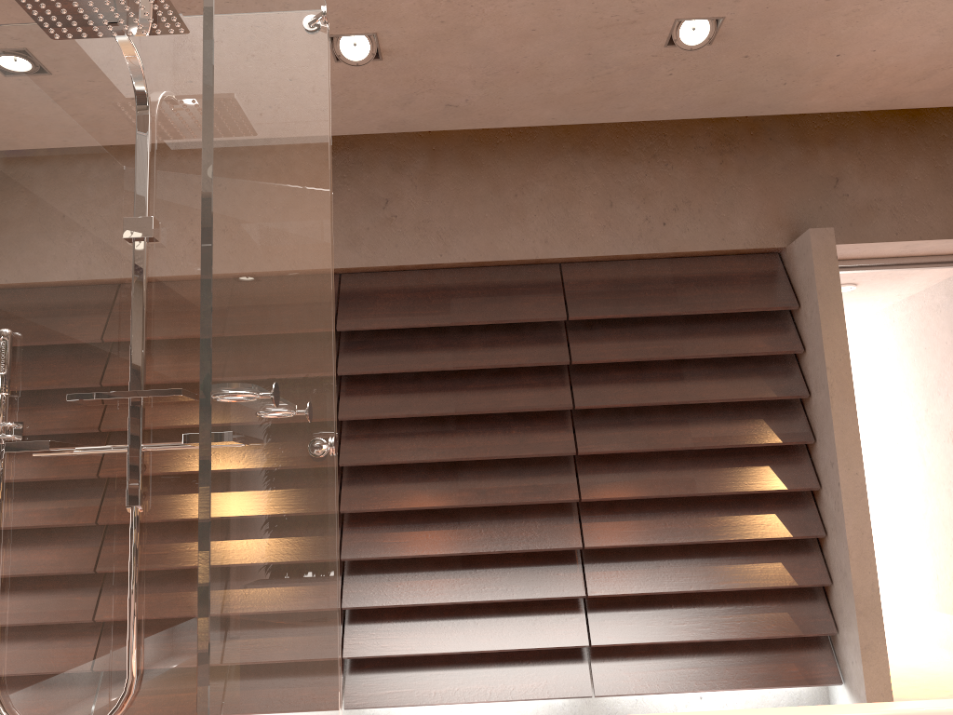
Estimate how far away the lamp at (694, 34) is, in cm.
280.0
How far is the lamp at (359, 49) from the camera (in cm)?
279.6
